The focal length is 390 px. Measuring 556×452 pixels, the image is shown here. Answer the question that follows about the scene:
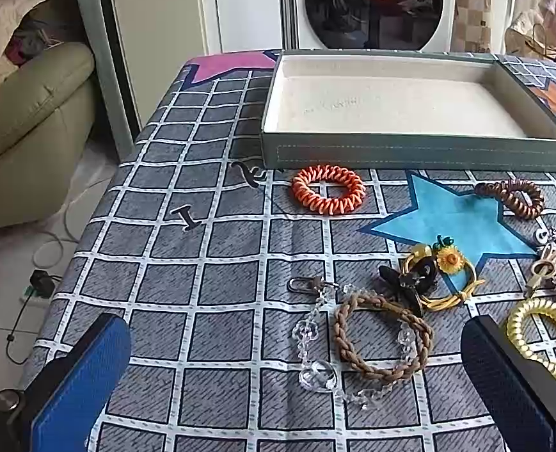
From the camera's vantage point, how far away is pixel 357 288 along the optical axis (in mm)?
236

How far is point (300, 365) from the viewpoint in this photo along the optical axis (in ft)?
0.66

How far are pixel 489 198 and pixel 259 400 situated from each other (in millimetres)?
233

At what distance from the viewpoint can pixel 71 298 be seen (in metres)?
0.24

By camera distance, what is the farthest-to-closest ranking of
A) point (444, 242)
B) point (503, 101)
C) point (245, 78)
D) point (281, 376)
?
1. point (245, 78)
2. point (503, 101)
3. point (444, 242)
4. point (281, 376)

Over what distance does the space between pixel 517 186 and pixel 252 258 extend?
21.6 centimetres

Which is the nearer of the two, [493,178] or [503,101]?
[493,178]

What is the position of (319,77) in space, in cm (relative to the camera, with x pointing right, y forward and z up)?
(5.2, 47.1, 18.6)

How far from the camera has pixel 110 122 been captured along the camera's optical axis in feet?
3.99

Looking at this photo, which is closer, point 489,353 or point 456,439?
point 489,353

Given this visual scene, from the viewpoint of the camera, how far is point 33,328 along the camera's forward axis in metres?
0.86

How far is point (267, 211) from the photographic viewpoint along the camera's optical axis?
0.961ft

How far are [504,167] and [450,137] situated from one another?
6.6 cm

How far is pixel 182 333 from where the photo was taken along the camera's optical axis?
0.22 meters

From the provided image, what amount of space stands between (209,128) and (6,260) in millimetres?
1018

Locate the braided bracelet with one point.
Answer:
[382,337]

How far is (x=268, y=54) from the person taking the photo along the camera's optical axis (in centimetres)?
55.3

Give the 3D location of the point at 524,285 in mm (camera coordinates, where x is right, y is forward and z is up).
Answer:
(161, 221, -41)
